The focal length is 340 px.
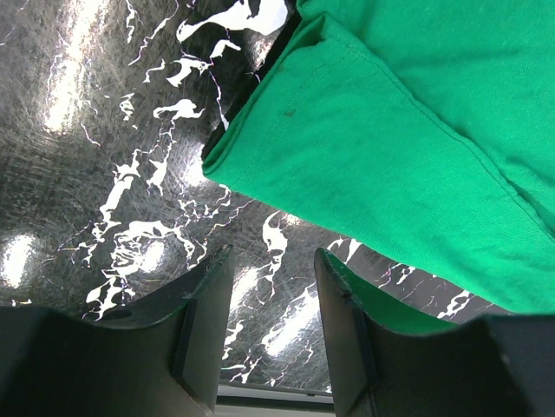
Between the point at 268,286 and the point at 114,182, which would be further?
the point at 268,286

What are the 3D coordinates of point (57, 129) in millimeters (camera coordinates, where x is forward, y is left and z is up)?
(157, 104, 39)

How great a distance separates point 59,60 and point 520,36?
22.6 cm

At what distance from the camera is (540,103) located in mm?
204

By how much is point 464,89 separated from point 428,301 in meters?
0.204

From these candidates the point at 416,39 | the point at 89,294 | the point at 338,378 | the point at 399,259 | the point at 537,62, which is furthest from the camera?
the point at 399,259

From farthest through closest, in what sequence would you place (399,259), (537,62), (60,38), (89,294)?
(399,259) → (89,294) → (537,62) → (60,38)

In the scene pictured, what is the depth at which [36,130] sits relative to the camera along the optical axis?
0.511 ft

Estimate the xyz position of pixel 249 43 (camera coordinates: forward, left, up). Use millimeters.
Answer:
(153, 13, 76)

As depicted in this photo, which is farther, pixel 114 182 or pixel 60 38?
pixel 114 182

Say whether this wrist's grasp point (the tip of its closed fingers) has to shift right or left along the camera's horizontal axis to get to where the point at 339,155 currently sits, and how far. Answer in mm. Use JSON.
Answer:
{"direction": "right", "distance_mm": 37}

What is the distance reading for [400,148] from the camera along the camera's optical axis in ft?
0.665

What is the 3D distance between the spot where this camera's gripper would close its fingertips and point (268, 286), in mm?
113

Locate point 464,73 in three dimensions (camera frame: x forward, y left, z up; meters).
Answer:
(0.183, -0.101, 0.076)

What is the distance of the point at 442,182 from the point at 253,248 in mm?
134

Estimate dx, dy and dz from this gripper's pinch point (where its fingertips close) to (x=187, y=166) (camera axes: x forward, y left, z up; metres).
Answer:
(0.034, 0.047, 0.044)

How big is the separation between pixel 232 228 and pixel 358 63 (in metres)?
0.119

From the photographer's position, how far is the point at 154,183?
0.608 ft

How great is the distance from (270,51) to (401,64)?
6.9 cm

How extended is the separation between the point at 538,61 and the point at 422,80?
7.0 cm

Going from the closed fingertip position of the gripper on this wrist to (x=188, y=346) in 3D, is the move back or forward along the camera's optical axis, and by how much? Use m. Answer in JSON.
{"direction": "back", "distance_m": 0.069}

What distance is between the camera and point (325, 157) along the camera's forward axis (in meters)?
0.196

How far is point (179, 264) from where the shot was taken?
0.735 ft

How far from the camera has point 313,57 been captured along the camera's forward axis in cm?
15.6

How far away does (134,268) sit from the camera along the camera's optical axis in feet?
0.716

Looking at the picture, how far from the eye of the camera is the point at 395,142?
19.9 centimetres

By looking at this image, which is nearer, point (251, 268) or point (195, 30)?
point (195, 30)
